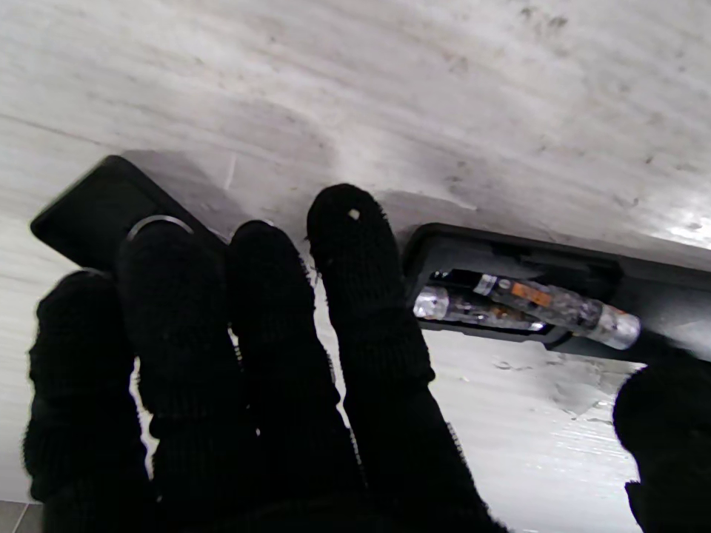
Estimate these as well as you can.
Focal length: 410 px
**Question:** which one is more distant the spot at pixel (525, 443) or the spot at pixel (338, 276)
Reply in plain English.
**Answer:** Out of the spot at pixel (525, 443) and the spot at pixel (338, 276), the one further from the camera is the spot at pixel (525, 443).

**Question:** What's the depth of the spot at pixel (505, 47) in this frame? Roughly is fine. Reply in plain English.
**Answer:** In this image, the depth of the spot at pixel (505, 47) is roughly 8 cm.

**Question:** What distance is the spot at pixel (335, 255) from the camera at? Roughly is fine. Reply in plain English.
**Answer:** From where the picture was taken, the spot at pixel (335, 255) is about 9 cm away.

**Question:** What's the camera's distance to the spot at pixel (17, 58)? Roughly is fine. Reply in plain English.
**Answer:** From the lens, the spot at pixel (17, 58) is about 8 cm away.

